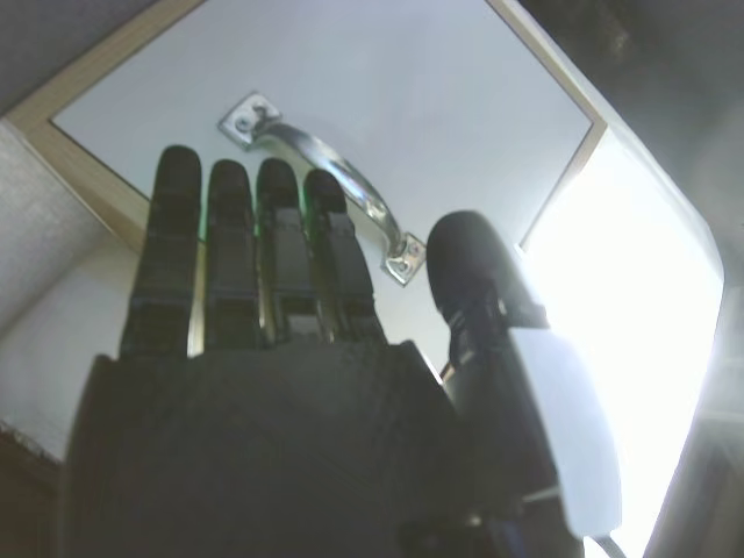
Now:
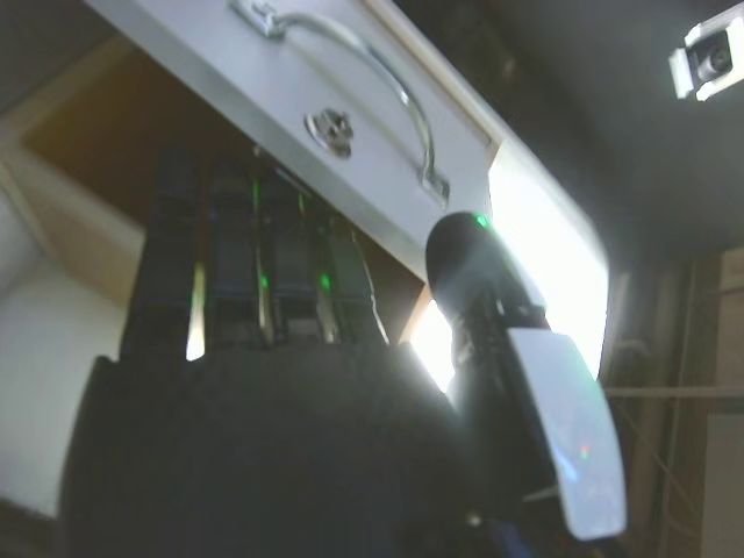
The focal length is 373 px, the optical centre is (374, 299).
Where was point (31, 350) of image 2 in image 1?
[91, 326]
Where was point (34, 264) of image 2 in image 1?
[98, 242]
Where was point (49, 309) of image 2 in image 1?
[109, 288]
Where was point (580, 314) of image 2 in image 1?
[682, 333]
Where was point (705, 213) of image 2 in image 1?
out of view
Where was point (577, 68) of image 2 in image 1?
[709, 36]
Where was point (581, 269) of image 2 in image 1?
[689, 279]
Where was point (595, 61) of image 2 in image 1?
[735, 27]
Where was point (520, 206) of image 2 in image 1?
[620, 201]
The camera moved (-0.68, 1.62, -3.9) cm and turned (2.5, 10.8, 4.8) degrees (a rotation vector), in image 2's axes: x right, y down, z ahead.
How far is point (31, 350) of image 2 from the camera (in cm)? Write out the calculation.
Match in image 1: (91, 326)
Lens distortion: too large to triangulate
Estimated depth ≈ 30.1 cm
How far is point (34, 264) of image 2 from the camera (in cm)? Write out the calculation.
Match in image 1: (98, 242)
Lens distortion: too large to triangulate
Estimated depth ≈ 31.0 cm
